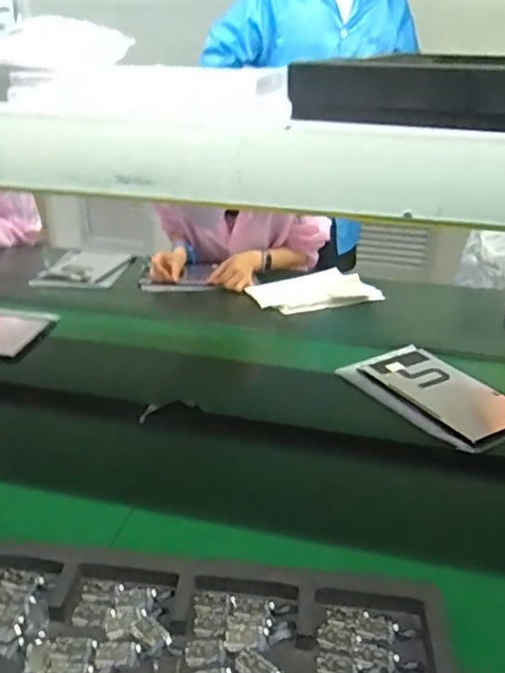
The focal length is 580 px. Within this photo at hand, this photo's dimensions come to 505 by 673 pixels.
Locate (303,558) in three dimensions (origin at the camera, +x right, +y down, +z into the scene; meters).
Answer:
(0.055, 0.242, 0.632)

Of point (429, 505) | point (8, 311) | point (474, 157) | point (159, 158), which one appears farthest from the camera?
point (8, 311)

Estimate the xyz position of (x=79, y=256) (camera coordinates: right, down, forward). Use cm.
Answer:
(-45.1, -20.7, 151.0)

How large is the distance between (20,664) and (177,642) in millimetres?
138

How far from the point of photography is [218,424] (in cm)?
84.7

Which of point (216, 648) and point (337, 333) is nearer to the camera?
point (216, 648)

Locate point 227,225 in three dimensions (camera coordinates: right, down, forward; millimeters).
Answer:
(-62, -270, 1432)

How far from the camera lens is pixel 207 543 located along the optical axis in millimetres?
653

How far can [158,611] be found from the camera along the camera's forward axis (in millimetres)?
548

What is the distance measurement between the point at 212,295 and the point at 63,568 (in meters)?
0.818

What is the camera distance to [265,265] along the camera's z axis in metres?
1.404

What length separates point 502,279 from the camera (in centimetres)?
169.6

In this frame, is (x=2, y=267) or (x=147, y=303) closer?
(x=147, y=303)

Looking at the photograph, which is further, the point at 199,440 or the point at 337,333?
the point at 337,333

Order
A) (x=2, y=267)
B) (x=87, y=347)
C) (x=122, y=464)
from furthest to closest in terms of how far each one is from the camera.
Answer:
(x=2, y=267) → (x=87, y=347) → (x=122, y=464)

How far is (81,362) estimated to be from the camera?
102.1 cm

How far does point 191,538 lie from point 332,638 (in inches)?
7.78

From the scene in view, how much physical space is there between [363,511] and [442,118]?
1.778ft

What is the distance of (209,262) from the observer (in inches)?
58.90

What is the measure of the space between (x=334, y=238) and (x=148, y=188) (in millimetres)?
1667

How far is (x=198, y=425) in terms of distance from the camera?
84.8cm

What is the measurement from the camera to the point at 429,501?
0.746 m

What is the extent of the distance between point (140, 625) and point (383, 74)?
1.623ft
